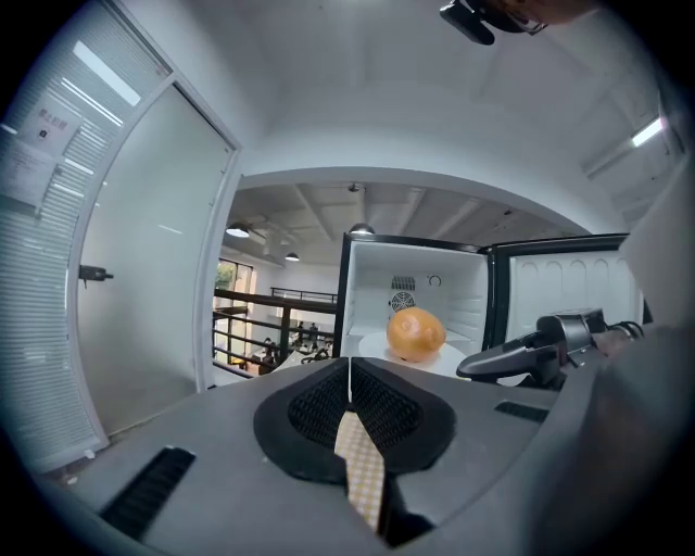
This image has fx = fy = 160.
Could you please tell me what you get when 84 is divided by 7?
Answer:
Dividing 84 by 7 gives 12.
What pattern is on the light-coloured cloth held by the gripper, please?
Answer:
A yellow and white check
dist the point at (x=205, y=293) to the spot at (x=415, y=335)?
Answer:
157.0 cm
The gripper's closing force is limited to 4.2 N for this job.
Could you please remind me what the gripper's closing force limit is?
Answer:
4.2 N
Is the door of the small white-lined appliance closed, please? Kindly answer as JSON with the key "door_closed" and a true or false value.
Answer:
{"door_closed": false}
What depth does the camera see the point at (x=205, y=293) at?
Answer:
110.7 cm
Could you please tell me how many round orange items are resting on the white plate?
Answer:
There is one round orange item on the white plate.
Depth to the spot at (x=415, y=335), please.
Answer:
17.9 cm
